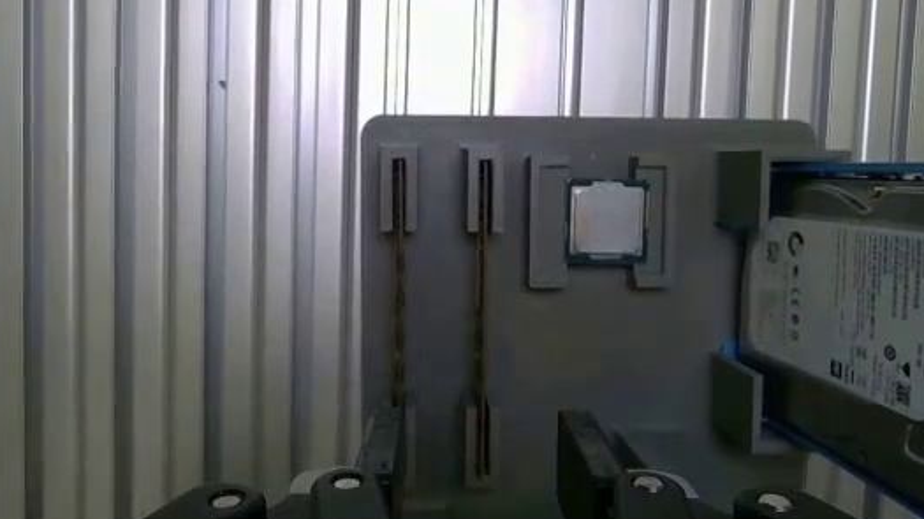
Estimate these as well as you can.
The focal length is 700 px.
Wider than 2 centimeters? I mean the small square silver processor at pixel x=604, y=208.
yes

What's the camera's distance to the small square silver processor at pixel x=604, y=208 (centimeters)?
Close to 29.9 centimeters.

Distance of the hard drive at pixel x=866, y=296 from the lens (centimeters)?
Approximately 23.3 centimeters.

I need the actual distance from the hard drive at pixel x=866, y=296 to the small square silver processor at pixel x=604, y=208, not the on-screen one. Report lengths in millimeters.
Straight line: 103 millimeters.

